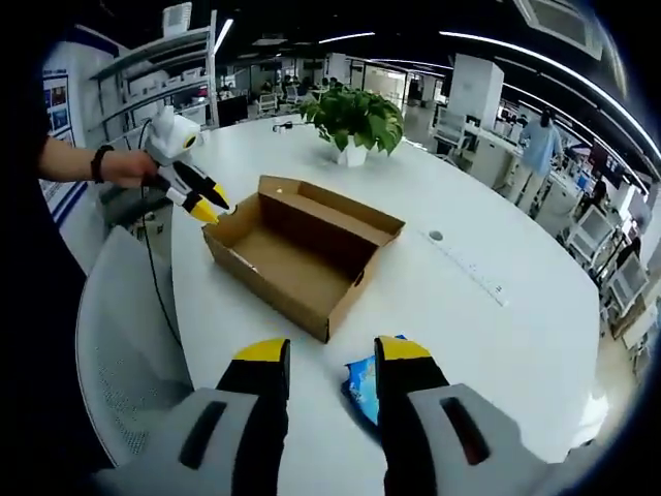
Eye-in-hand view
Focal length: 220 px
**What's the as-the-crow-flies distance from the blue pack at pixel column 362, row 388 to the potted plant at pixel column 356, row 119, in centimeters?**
They're about 69.8 centimeters apart.

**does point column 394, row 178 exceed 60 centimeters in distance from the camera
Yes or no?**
yes

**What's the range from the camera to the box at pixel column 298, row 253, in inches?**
Somewhere near 17.3 inches.

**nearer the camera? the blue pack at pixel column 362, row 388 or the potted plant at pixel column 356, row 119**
The blue pack, it seems.

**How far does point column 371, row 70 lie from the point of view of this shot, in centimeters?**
Estimated at 472.6 centimeters.

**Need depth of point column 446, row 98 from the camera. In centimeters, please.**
Point column 446, row 98 sits about 401.1 centimeters away.

